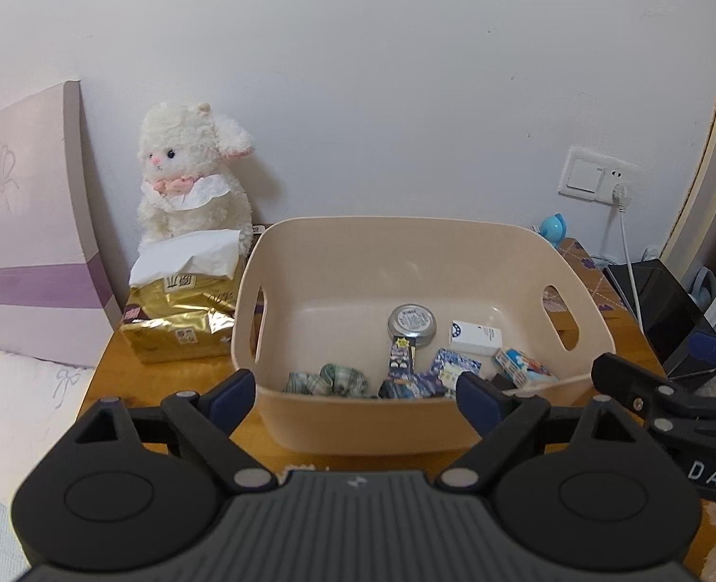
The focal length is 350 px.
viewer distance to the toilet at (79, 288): Not found.
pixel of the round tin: (412, 321)
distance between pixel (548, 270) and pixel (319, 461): 29.6 centimeters.
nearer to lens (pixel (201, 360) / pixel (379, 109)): Pixel (201, 360).
